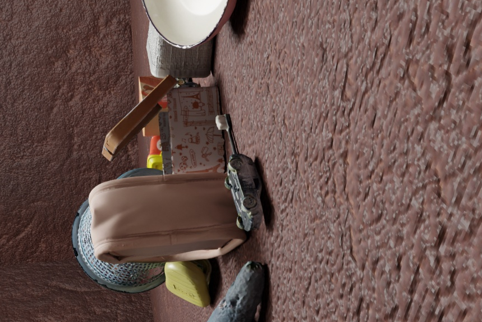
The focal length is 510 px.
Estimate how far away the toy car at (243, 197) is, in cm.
56.5
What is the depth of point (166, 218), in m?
0.670
